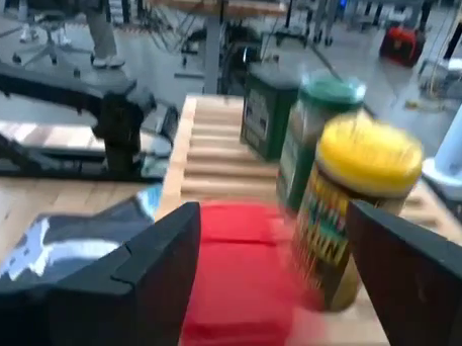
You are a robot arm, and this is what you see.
[INFO] lateral and vertical fingertip move to the yellow-capped jar seen at (366,169): 4.4 centimeters to the right and 0.2 centimeters up
[INFO] the yellow-capped jar seen at (366,169) distance from lens: 14.4 centimeters
